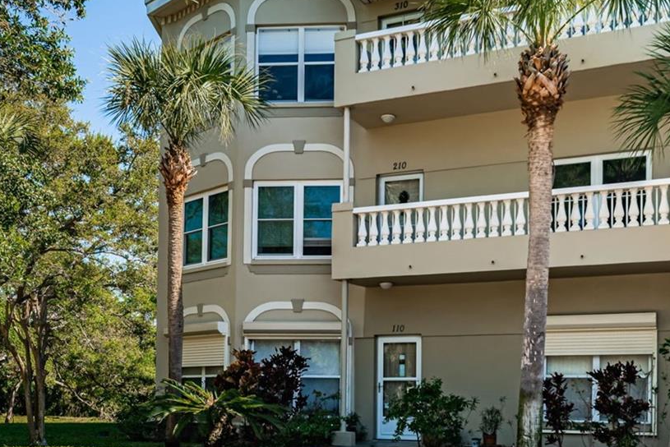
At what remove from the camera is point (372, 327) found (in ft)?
71.1

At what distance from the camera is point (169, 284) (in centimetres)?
1935

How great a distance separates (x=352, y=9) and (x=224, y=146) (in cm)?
432

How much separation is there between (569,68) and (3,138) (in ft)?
33.7

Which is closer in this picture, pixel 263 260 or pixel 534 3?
pixel 534 3

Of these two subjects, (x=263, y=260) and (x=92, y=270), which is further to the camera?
(x=92, y=270)

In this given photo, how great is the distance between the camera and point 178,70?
60.7ft

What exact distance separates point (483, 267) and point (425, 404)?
2.92 meters

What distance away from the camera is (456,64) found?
19.8 m

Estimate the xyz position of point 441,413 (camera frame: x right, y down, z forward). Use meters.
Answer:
(2.01, 3.60, 18.39)

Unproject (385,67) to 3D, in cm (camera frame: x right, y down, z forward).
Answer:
(104, -323, 2086)

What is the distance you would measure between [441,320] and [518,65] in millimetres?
5845

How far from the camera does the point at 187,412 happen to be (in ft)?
55.6

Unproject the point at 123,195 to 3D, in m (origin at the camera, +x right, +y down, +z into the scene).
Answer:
(-7.05, -0.93, 32.85)

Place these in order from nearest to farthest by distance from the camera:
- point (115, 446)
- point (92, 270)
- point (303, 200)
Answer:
point (115, 446), point (303, 200), point (92, 270)

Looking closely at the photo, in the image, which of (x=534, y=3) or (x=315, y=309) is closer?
(x=534, y=3)

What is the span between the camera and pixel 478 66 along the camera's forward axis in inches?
773

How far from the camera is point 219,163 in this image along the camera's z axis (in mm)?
23219

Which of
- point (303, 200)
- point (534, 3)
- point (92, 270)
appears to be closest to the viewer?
point (534, 3)

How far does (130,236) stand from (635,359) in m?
19.6

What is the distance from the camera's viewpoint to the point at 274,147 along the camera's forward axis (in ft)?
74.2

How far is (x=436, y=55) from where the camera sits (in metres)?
20.3

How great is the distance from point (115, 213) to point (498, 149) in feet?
50.3
